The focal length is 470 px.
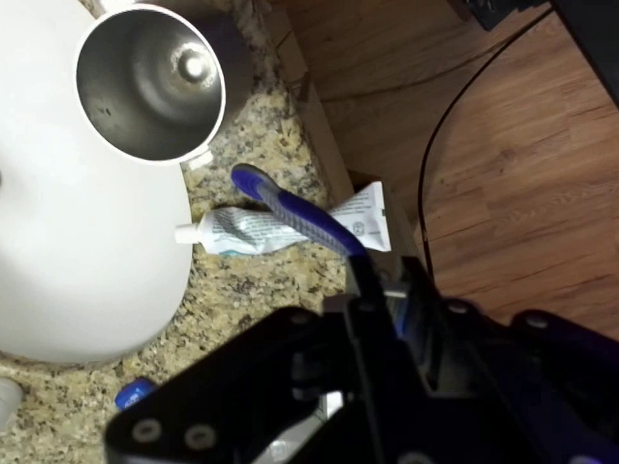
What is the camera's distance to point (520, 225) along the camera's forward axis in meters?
1.387

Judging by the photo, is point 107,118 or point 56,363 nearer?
point 107,118

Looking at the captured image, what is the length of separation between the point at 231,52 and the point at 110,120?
3.18 inches

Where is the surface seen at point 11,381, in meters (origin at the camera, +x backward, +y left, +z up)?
(-0.482, 0.306, -0.153)

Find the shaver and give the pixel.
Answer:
[307,214]

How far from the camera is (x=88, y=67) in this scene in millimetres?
241

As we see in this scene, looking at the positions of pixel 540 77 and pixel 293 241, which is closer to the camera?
pixel 293 241

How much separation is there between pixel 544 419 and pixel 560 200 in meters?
1.441

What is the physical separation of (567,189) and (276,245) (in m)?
1.220

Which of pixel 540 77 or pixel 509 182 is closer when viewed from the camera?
pixel 540 77

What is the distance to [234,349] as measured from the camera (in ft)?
0.348

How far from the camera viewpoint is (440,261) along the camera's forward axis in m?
1.448

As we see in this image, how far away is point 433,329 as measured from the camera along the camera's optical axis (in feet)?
0.427

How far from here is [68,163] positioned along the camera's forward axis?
1.413 ft

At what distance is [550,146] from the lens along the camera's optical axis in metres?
1.280

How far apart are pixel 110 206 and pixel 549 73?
3.805ft

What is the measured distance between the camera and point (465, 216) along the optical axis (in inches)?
54.31

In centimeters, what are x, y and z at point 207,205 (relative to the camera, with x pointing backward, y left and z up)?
(-39.6, 8.5, 2.2)
